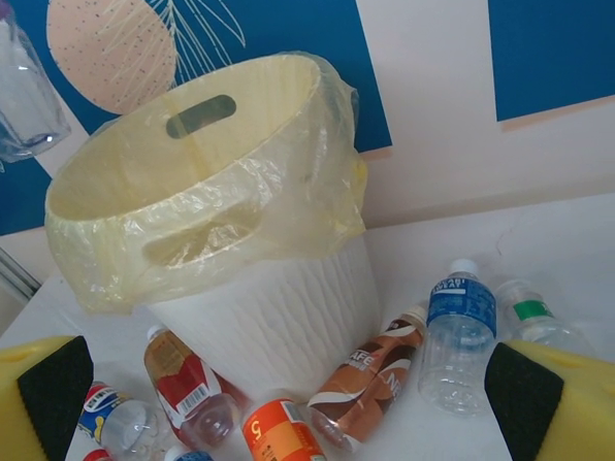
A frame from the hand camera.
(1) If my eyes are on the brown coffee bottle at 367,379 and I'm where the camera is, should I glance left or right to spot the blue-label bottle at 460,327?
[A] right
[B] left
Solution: A
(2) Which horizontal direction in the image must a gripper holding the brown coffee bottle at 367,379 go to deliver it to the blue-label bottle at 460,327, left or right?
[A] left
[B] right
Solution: B
